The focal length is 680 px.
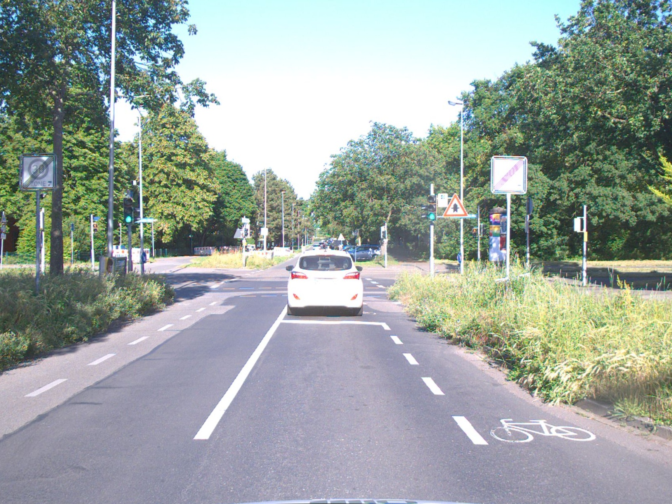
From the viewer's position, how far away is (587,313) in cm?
961

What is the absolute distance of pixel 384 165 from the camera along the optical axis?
194 feet

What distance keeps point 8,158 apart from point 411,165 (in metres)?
35.7

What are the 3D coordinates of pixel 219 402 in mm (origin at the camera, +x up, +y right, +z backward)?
(-1460, -1196, -6915)

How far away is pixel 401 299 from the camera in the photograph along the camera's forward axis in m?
19.6

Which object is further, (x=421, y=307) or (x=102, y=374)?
(x=421, y=307)

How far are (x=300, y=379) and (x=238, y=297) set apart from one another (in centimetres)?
1374

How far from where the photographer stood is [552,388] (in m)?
7.35

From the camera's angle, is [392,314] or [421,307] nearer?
[421,307]

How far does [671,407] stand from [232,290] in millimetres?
20017

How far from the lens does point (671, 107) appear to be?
24766 millimetres

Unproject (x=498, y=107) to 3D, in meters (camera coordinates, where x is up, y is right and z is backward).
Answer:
(12.49, 14.73, -61.59)

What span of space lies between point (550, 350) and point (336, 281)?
24.6ft

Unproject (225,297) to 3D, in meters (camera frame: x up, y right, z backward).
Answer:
(-1.40, -3.56, -21.77)

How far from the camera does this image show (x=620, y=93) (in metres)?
29.8

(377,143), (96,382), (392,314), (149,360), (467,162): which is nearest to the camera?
(96,382)

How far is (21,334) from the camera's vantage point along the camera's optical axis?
10666mm

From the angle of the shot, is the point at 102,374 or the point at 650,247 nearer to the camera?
the point at 102,374

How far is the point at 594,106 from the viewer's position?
26.2 m

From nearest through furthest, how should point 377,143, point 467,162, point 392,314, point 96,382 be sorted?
point 96,382, point 392,314, point 377,143, point 467,162

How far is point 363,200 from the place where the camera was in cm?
5510

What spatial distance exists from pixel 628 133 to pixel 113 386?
79.9 feet

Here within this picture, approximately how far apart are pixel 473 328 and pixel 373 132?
1909 inches
